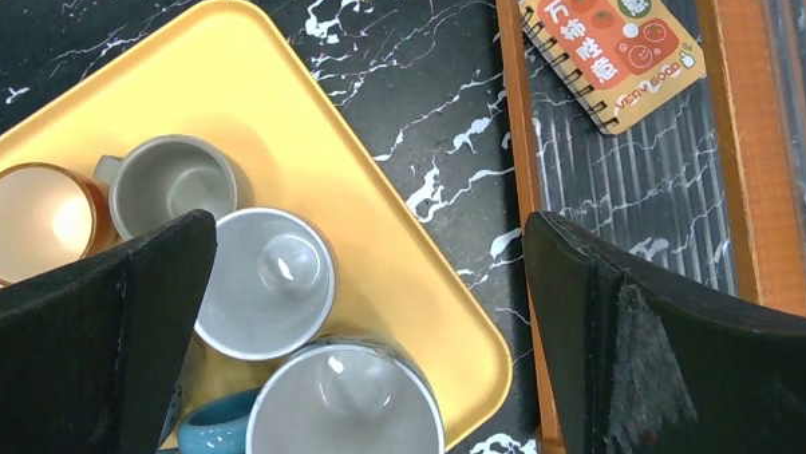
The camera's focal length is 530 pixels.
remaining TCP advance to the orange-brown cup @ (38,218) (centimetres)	8.1
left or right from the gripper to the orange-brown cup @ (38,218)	left
